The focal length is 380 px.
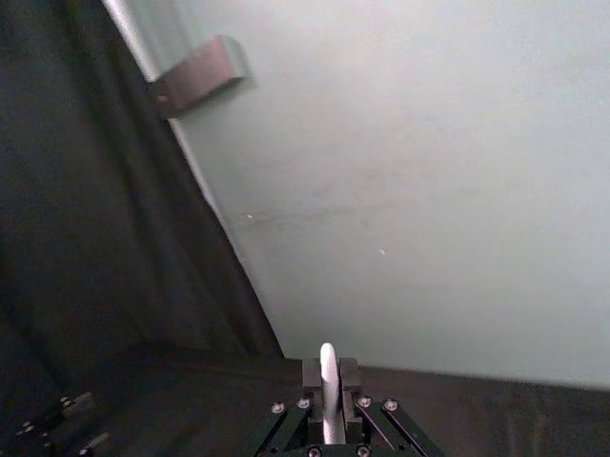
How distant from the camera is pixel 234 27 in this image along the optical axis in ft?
2.461

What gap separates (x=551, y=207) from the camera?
1.968 ft

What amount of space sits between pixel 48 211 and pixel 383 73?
75.4 centimetres

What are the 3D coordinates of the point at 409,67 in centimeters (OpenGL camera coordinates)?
(17.4, 27.0, -62.1)

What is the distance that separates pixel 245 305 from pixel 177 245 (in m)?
0.243

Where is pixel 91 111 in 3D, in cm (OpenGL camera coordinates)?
(-49.0, 27.0, -85.8)

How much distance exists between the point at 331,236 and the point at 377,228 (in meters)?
0.116

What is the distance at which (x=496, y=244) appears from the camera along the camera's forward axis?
0.669m

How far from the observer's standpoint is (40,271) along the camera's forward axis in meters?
0.807

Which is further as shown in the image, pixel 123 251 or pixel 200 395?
pixel 123 251

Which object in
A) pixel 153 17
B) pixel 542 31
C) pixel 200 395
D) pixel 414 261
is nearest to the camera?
pixel 542 31

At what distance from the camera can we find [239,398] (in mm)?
561

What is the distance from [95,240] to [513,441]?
0.880 m

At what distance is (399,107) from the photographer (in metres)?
0.656

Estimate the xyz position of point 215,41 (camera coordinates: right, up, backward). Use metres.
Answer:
(-0.176, 0.374, -0.743)

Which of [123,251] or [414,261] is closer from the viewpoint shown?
[414,261]

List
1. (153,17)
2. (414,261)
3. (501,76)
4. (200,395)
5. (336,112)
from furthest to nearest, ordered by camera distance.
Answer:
(153,17), (414,261), (336,112), (200,395), (501,76)

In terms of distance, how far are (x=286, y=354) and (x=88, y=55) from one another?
0.927 meters

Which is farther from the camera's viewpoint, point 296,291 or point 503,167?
point 296,291

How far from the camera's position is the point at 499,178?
62.2 centimetres

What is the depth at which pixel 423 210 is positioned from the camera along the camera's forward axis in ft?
2.341

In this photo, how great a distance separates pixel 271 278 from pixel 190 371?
36.7cm

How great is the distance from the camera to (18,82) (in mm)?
778
